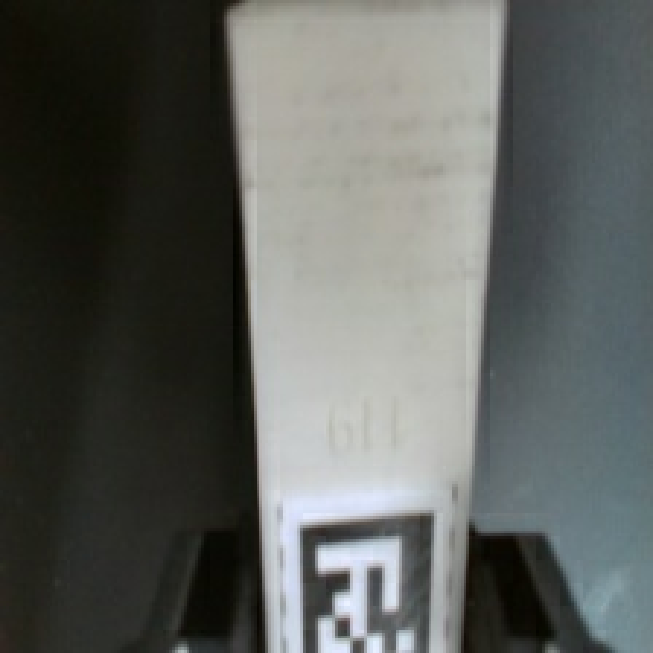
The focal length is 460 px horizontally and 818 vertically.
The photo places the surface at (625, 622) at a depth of 0.115 meters.
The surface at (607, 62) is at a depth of 0.086 meters.
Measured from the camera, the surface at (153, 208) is 0.085 meters away.
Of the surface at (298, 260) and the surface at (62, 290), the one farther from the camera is the surface at (62, 290).
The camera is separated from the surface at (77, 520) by 0.098 meters.
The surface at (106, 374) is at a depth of 0.092 meters.
